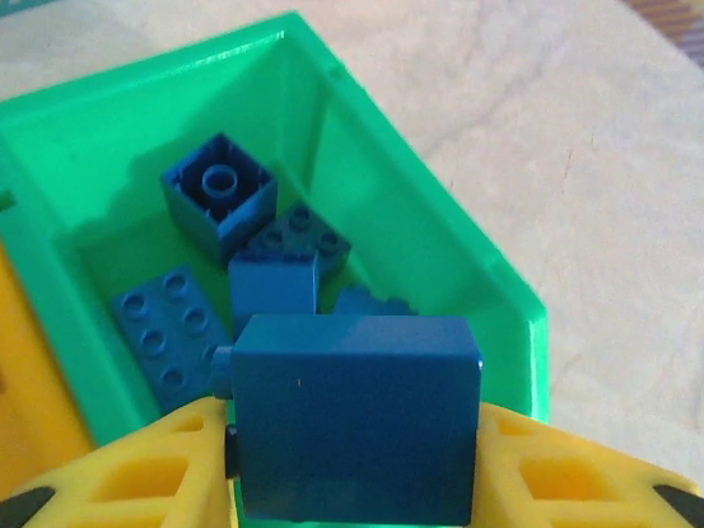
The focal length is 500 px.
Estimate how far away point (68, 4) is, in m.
0.276
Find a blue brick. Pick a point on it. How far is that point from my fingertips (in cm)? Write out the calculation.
Where the fingertips would meet: at (352, 435), depth ≈ 9.3 cm
Blue brick: at (220, 192), depth ≈ 18.8 cm
Ahead = object depth − fingertip depth = 18.8 − 9.3 = 9.5 cm
Right of the fingertips ≈ -4.8 cm
Down from the fingertips ≈ -5.5 cm
Distance = √(ahead² + right² + down²) = √(9.5² + (-4.8)² + (-5.5)²) = 12.0 cm
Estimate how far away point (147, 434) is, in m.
0.078
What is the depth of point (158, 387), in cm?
17.1
